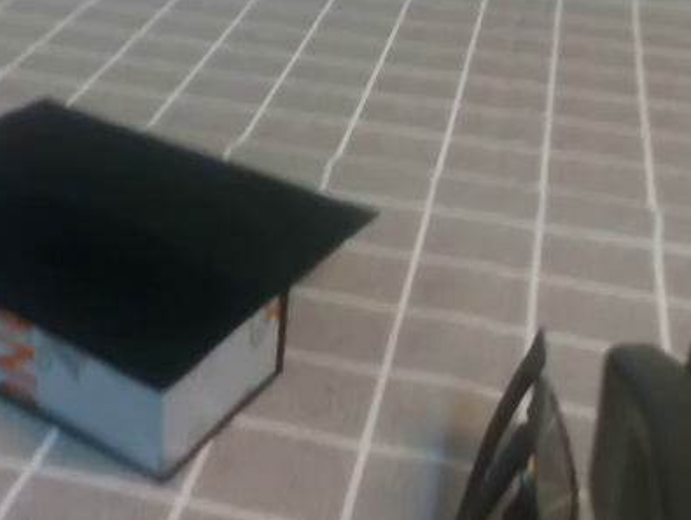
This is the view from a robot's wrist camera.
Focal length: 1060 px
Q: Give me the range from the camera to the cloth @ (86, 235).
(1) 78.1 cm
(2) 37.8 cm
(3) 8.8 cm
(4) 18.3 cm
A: 2
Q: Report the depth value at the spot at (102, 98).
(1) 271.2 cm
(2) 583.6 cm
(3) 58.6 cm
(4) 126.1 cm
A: 3
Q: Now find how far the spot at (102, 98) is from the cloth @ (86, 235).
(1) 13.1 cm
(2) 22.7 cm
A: 2
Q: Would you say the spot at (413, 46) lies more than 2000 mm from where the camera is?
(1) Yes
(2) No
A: 2
